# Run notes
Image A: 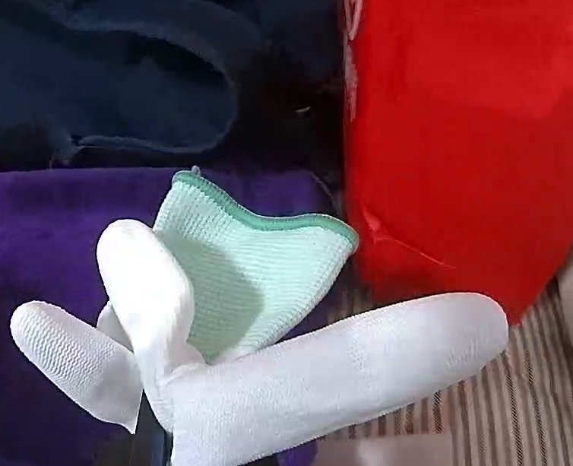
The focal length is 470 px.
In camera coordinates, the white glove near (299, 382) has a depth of 8 cm.
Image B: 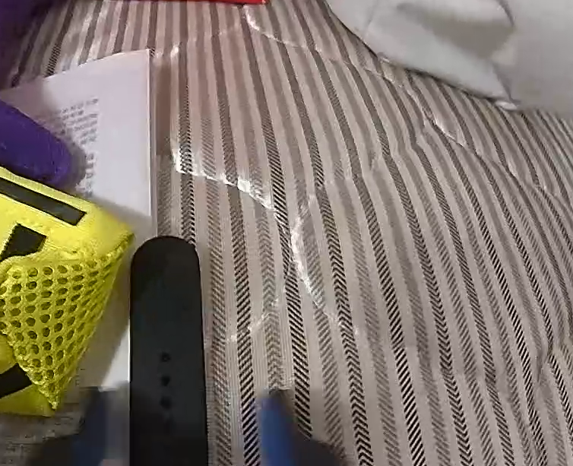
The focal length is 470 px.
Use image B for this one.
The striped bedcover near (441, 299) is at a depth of 15 cm.
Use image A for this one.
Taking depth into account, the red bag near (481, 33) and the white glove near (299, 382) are 14 cm apart.
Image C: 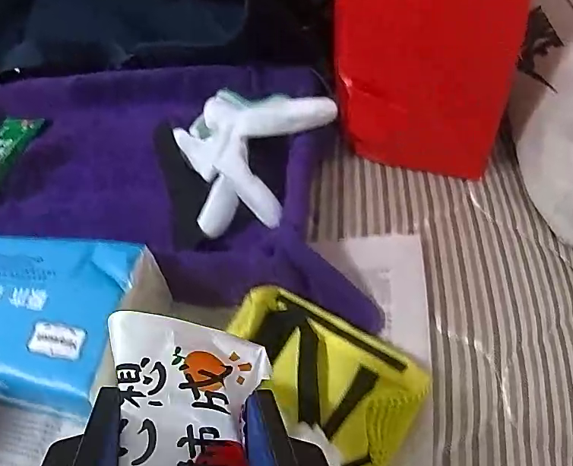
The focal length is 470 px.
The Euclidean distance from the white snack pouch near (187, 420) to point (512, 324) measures 22 cm.
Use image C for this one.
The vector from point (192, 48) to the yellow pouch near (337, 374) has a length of 27 cm.
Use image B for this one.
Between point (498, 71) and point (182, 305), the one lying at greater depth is point (498, 71).
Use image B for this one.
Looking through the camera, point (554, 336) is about 15 cm away.
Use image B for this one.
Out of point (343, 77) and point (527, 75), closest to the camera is point (527, 75).
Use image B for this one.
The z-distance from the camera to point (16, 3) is 18 cm.
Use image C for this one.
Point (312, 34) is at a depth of 38 cm.
